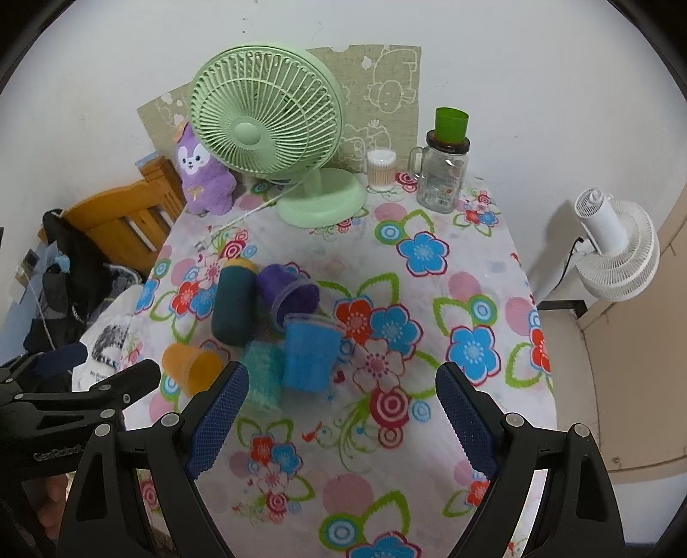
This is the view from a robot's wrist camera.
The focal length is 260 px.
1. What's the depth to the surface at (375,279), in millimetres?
389 mm
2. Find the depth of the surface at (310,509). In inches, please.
9.2 in
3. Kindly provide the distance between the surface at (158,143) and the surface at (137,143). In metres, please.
0.072 m
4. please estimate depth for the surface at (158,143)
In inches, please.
17.5 in
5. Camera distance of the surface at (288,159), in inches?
12.1 in
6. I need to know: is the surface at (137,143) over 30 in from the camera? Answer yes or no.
No
